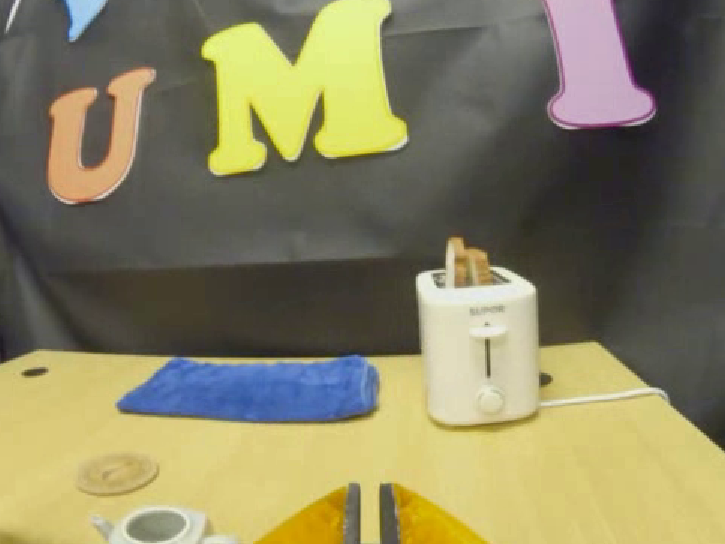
the round coaster at x=116, y=472 z-depth = 39.8 cm.
the white toaster at x=475, y=319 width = 12.6 cm.
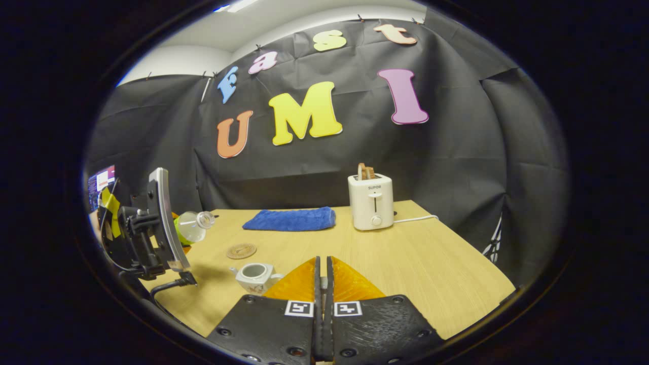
the round coaster at x=242, y=250 z-depth = 38.3 cm.
